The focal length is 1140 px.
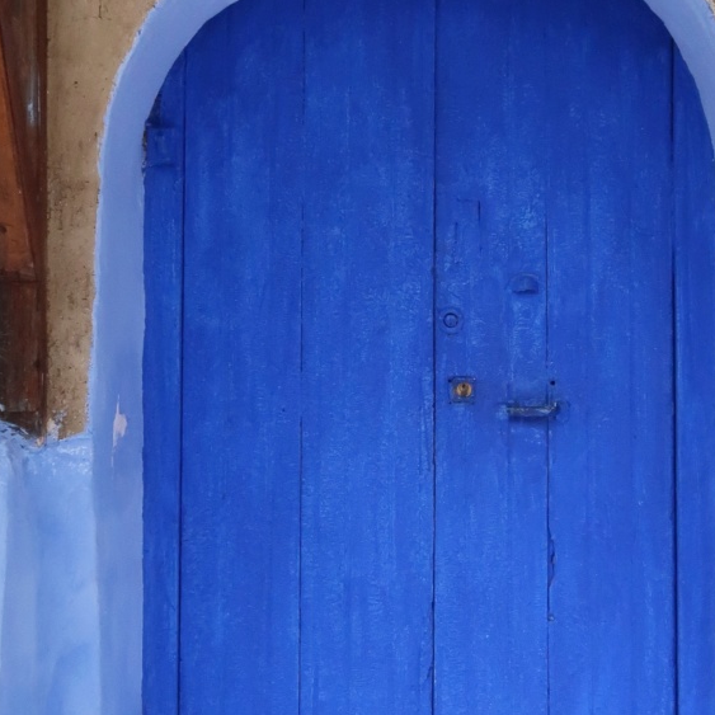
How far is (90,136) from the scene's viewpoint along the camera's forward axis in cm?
215

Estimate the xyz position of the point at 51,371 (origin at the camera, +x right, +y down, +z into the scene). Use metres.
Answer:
(-0.56, 0.03, 2.14)

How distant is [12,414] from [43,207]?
0.38m

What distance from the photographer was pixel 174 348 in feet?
7.80

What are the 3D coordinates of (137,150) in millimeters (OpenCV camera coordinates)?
(-442, -418, 2363)

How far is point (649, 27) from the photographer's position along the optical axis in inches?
91.7

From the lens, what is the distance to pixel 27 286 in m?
2.11

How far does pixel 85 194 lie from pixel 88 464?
0.49m

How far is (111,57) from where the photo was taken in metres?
2.15

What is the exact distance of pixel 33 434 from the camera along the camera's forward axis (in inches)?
83.1

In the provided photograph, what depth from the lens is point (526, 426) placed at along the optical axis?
7.58 ft

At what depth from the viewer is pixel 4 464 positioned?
203 centimetres

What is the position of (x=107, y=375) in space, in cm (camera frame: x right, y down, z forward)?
(-47, 3, 218)

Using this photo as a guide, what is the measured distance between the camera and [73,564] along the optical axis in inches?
82.6

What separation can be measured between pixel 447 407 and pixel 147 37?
2.99ft
